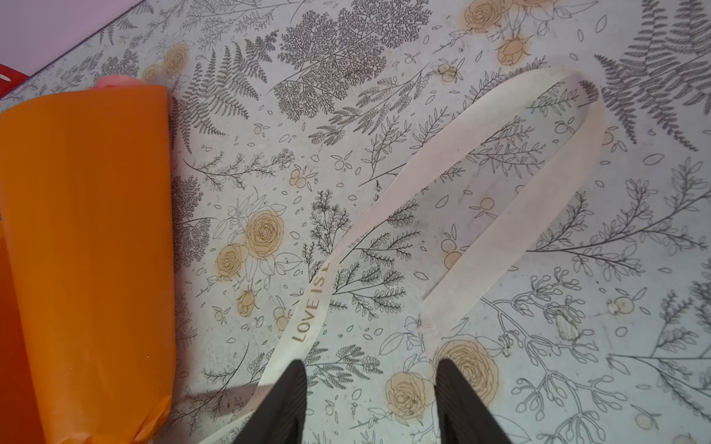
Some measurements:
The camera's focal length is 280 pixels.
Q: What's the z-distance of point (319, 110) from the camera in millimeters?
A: 250mm
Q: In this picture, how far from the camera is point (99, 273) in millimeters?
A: 221mm
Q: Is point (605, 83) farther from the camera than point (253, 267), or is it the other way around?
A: point (253, 267)
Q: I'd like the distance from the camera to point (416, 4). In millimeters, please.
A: 232mm
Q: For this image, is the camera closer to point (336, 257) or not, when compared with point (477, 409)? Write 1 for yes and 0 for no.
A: 0
